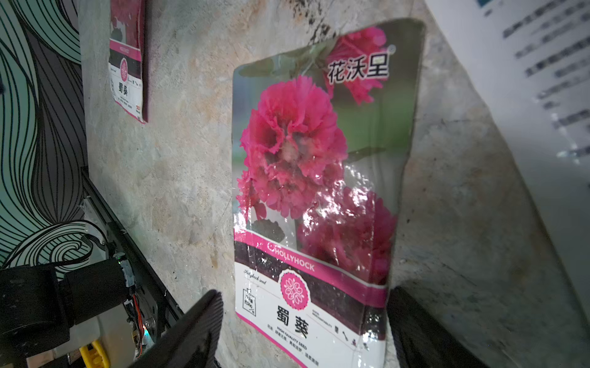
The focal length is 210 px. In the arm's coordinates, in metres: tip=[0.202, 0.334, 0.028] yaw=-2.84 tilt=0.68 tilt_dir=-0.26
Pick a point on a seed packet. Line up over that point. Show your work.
Seed packet: at (324, 100)
Where the gripper would land: (325, 276)
Offset right in the image ~ 0.000 m
Offset up in the image ~ 0.086 m
Image right, in the arm's axes = (cos(yaw), sin(yaw)) = (cos(-2.84), sin(-2.84)) = (-0.955, -0.297)
Image up, in the arm's axes = (-sin(yaw), cos(yaw)) = (0.297, -0.955)
Move = offset right * image right + offset up * image up = 0.000 * (-0.955, -0.297) + 0.086 * (0.297, -0.955) = (0.026, -0.082) m
Goal = tip + move = (0.202, 0.334) + (0.026, -0.082) = (0.228, 0.252) m
Distance to move = sqrt(0.026**2 + (-0.082)**2) = 0.086 m
Lined up already (within 0.02 m)? 0.086 >= 0.02, so no
